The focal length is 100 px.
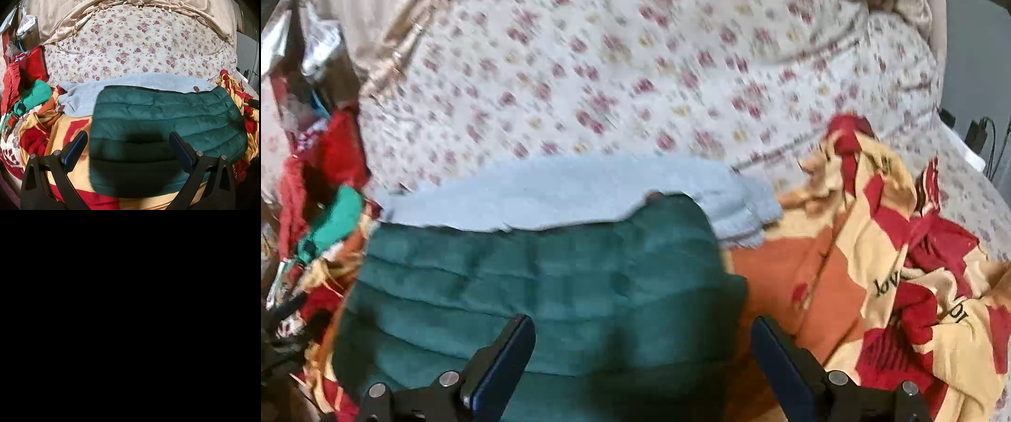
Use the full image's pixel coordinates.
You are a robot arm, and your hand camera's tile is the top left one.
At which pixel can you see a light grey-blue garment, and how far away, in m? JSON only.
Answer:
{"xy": [83, 95], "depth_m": 0.424}

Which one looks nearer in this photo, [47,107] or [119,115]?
[119,115]

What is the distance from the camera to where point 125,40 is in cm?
43.9

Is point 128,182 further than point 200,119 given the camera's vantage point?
No

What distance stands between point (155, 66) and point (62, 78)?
1.765 feet

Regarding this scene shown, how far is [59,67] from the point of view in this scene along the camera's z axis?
48.1cm

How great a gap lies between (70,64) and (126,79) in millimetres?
361

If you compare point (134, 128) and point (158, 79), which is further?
point (158, 79)

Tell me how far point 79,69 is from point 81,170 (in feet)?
1.628

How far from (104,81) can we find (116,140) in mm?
346

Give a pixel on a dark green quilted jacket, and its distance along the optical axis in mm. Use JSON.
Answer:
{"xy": [162, 123], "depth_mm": 187}

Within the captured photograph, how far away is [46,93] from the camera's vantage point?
14.58 inches

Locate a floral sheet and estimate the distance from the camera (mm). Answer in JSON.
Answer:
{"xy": [133, 48], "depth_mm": 450}

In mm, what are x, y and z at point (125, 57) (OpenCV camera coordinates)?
(-13, -245, 465)

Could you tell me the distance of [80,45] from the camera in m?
0.462

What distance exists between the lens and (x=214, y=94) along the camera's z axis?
0.259 metres

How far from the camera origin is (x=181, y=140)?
8.6 cm

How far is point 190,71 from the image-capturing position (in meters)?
0.457

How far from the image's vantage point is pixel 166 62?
458 millimetres

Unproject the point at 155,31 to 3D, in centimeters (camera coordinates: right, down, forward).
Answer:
(15.0, -40.7, 41.6)
